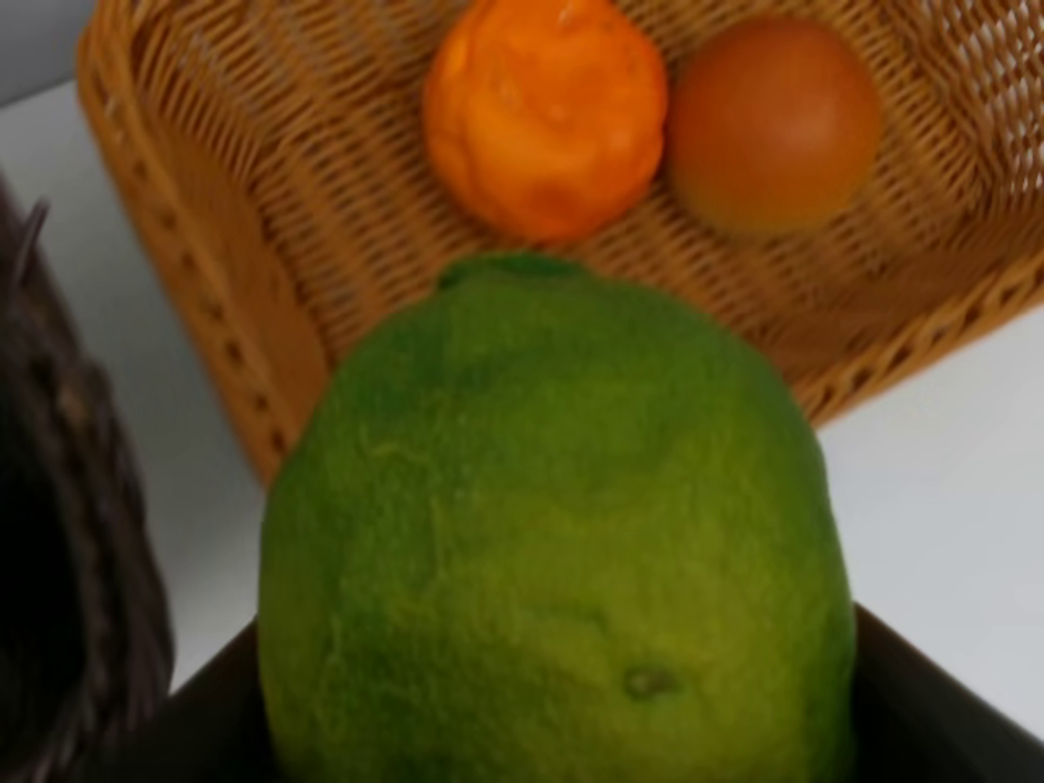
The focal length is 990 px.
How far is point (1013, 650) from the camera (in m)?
0.314
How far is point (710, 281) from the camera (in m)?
0.325
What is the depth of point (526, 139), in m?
0.288
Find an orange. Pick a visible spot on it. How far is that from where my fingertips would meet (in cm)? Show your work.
Where the fingertips would meet: at (556, 637), depth: about 12.4 cm
Orange: at (545, 90), depth: about 29.0 cm
Ahead = object depth - fingertip depth = 29.0 - 12.4 = 16.6 cm
Right of the fingertips: about 0.1 cm
Down from the fingertips: about -11.9 cm
Total distance = sqrt(ahead^2 + right^2 + down^2) = sqrt(16.6^2 + 0.1^2 + (-11.9)^2) = 20.4 cm
